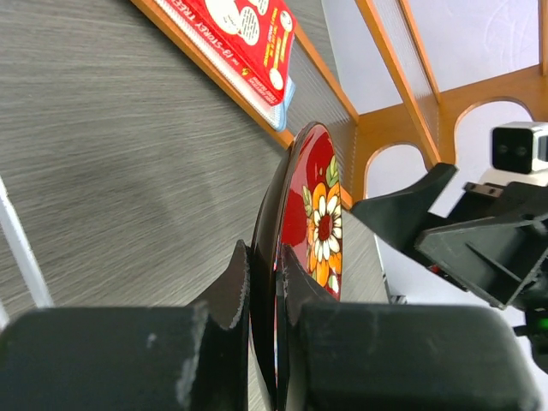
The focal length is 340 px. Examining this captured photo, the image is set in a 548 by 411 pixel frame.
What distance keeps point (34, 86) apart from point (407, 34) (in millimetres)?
390

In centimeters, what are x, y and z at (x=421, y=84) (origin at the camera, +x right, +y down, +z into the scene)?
(19.8, -16.6, 45.0)

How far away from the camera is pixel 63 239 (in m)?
0.214

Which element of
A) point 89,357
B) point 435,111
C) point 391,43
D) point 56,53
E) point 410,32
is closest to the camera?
point 89,357

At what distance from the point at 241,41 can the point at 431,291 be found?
2.206ft

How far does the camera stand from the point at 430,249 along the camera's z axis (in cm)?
22.0

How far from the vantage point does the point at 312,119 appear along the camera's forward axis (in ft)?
1.575

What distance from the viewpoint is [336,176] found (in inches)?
8.93

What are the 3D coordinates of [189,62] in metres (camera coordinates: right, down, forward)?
(-0.081, -0.137, 0.317)

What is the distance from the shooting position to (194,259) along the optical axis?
298 millimetres

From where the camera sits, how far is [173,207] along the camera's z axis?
0.285 meters

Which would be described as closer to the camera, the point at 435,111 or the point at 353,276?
the point at 435,111

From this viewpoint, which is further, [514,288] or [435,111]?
[435,111]

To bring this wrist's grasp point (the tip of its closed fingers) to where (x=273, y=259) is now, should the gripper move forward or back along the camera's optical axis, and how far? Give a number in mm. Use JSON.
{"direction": "back", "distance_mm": 36}

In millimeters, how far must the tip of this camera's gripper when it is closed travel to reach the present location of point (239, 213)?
206

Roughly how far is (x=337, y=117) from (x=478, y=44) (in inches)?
10.82

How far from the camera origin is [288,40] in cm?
39.2

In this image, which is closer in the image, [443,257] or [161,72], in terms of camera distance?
[443,257]

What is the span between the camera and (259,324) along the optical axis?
0.358 ft

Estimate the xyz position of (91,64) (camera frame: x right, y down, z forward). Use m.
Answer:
(-0.133, -0.103, 0.240)

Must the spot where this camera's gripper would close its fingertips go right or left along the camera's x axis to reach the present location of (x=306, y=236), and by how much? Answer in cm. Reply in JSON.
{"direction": "right", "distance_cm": 2.3}

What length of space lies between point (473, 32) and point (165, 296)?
2.074 feet

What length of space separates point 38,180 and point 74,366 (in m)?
0.219

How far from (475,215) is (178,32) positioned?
30.0 centimetres

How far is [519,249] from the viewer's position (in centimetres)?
23.6

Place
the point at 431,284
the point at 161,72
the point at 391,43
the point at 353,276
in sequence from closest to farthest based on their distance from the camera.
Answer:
the point at 161,72 < the point at 391,43 < the point at 353,276 < the point at 431,284

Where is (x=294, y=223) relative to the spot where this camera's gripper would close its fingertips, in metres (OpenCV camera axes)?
(0.014, -0.010, 0.029)
